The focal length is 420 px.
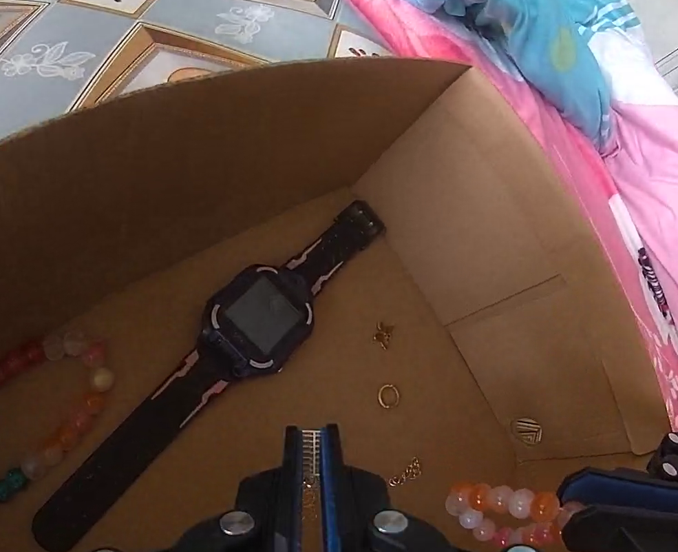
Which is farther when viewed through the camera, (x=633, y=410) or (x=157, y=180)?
(x=633, y=410)

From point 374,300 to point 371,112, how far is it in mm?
93

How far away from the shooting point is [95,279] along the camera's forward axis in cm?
12.5

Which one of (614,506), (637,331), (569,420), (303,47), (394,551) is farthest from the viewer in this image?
(303,47)

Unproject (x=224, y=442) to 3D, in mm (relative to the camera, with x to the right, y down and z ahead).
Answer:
(-43, 63, 148)

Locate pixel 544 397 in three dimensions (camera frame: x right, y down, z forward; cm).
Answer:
(10.7, 5.8, 19.2)

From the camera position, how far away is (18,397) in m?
0.114

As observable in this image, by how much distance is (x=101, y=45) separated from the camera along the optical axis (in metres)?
0.192

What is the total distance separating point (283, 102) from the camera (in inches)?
4.49

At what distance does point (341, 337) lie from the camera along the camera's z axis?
0.192 metres

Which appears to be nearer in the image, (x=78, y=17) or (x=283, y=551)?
(x=283, y=551)

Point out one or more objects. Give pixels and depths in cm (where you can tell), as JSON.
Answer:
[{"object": "orange-and-white bead bracelet", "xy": [500, 513]}, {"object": "small gold chain", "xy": [309, 493]}, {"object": "black watch", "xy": [259, 324], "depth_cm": 16.1}, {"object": "cardboard box", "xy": [166, 165], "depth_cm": 10.3}]

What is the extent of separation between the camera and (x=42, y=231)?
85mm

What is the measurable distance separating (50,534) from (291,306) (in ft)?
0.426

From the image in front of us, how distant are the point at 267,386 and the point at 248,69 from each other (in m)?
0.120

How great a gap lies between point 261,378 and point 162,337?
4.3 cm

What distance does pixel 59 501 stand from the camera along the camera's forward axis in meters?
0.107

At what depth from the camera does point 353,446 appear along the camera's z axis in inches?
6.89
